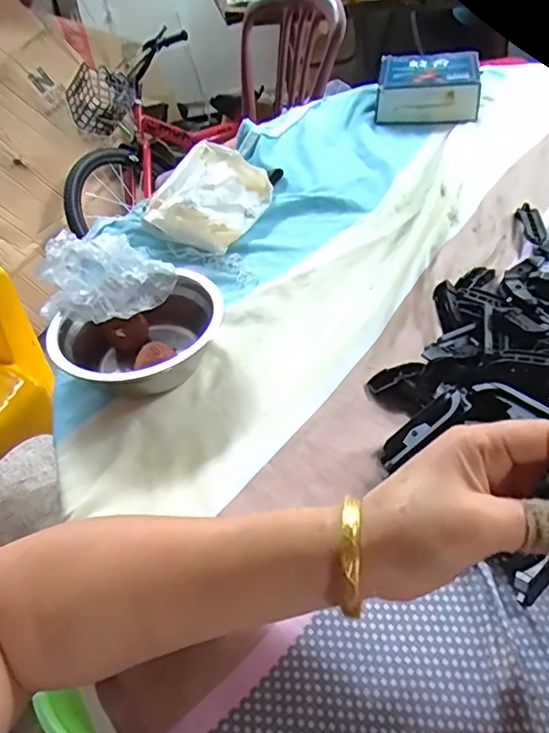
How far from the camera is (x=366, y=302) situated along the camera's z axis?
1.597 feet

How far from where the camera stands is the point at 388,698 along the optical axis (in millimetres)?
279

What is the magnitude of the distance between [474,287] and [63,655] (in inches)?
16.52

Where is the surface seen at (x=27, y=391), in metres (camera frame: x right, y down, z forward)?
(-0.482, 0.049, 1.086)

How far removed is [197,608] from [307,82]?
5.258 feet

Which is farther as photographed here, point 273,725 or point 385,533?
point 273,725

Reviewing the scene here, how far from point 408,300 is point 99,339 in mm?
278

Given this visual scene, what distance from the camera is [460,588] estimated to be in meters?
0.31

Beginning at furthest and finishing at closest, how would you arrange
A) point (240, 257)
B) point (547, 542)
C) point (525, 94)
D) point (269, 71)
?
point (269, 71) > point (525, 94) > point (240, 257) > point (547, 542)

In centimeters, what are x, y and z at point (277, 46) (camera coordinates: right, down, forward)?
(1.0, -99.8, 173.3)

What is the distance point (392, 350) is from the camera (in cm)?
45.7

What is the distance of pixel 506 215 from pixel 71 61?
7.060 feet

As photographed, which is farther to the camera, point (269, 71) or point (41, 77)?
point (41, 77)

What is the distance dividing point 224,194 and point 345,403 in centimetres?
32.1

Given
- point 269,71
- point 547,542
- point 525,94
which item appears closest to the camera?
point 547,542

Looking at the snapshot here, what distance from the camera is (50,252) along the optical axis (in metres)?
0.44

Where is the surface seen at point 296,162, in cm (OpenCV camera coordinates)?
(2.8, -26.4, 72.2)

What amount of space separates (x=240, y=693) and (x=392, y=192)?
539 mm

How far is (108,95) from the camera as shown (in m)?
2.02

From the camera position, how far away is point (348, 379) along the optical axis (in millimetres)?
427

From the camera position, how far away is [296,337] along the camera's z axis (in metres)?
0.48

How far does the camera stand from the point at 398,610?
31.0 cm

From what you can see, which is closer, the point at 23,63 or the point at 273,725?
the point at 273,725
